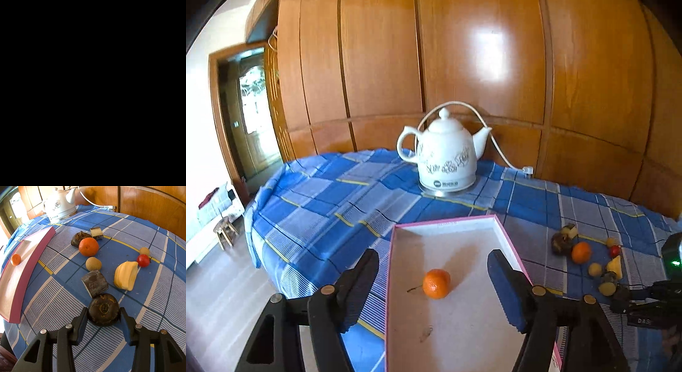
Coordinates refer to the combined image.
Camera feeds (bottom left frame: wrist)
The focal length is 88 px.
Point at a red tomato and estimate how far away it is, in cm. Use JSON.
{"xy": [143, 260], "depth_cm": 14.7}
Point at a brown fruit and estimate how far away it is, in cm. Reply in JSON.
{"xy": [93, 263], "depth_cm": 14.2}
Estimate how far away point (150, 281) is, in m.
0.145
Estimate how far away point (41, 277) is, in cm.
15.5
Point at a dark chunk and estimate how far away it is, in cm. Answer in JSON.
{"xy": [95, 283], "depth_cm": 11.3}
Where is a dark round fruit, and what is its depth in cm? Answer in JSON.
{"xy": [103, 307], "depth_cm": 10.7}
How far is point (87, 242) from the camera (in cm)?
14.7
